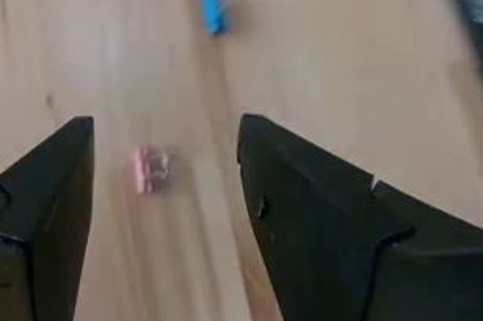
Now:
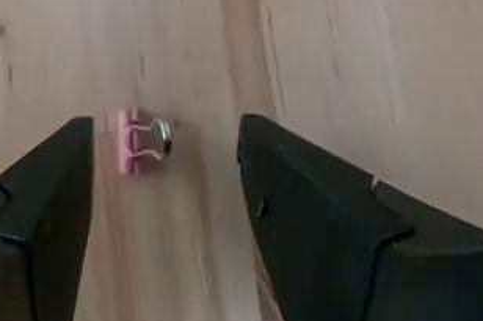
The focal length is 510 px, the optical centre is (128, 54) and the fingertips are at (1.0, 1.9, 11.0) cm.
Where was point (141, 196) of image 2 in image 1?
[154, 209]
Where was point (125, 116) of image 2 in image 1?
[139, 152]
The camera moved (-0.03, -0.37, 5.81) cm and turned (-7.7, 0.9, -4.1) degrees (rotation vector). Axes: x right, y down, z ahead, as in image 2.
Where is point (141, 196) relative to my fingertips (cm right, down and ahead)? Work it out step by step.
In image 1: (154, 209)
Lens distortion: small
Without the rotation = (154, 209) rotated by (7.7, -0.9, 4.1) degrees = (137, 138)
Parallax in y = 138 − 196 = -58 px
Pixels from centre = 138 − 54 = 84 px
Depth = (focal length × move down − pixels from centre × move ahead) / parallax = (510 × (-0.37) − 84 × 5.81) / (-58) = (-188.7 − 488.04) / (-58) = -676.74 / (-58) = 11.7 cm
Right of the camera = (x − centre x) × depth / focal length = (141 − 128) × 11.7 / 510 = 0.3 cm
Down from the camera = (y − centre y) × depth / focal length = (196 − 54) × 11.7 / 510 = 3.3 cm
Offset = (right, down, depth) − fingertips = (0.3, 3.3, 11.7) − (1.0, 1.9, 11.0) = (-0.7, 1.4, 0.7) cm
Would the fingertips close on that exact spot? maybe
